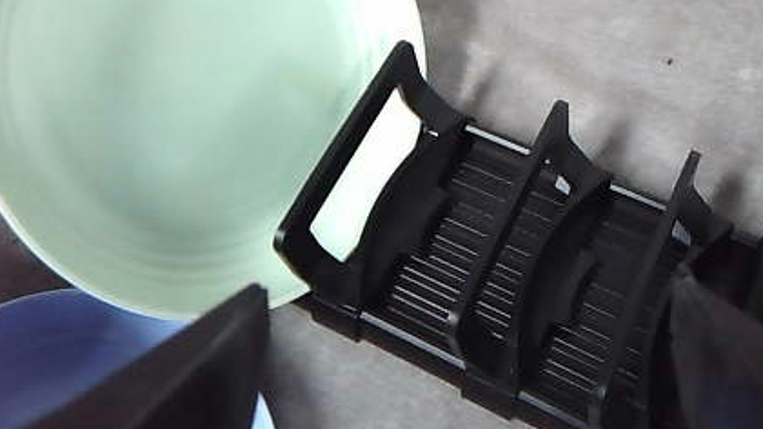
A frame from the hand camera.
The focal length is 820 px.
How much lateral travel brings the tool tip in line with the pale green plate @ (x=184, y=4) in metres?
Left: 0.119 m

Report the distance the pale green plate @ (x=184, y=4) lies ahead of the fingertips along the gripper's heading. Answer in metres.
About 0.235 m

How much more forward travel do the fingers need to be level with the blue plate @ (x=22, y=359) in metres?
About 0.196 m

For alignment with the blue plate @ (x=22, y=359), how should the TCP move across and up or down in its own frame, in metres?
Left: 0.197 m; down: 0.161 m

